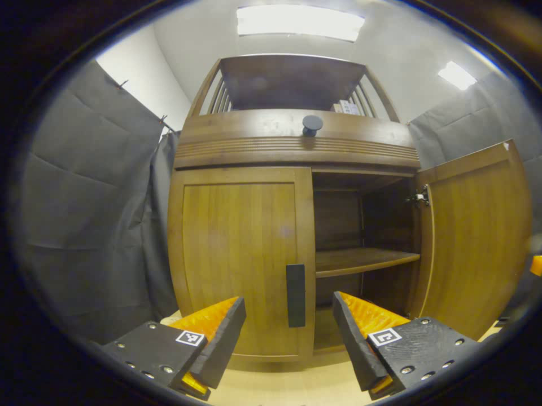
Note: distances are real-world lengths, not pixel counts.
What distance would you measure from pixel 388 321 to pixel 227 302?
131 mm

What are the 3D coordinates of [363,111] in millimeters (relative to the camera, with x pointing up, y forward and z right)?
(431, 584, 373)

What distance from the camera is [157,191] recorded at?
3.666 feet

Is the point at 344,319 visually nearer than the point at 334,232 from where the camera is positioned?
Yes

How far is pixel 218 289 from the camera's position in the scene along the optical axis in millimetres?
298

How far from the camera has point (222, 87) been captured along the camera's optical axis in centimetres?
63.5

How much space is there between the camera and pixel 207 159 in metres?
0.34

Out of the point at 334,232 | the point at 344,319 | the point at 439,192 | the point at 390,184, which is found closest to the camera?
the point at 344,319

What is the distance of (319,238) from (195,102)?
0.64 metres

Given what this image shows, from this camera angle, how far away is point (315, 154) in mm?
338

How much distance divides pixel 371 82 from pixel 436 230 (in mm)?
622

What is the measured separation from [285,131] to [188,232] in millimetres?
299

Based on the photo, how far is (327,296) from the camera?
1.883ft

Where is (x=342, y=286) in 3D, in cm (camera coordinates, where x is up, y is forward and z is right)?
(-36.7, 58.5, 27.1)

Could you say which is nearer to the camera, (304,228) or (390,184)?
(304,228)

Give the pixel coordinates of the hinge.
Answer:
(420,197)

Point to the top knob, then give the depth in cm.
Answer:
[311, 123], 31.5 cm

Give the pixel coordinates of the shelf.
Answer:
(363, 260)

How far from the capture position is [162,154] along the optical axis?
1.23 m

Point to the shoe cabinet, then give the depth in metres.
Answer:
(296,141), 0.344 metres

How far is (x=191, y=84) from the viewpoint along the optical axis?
6.868ft
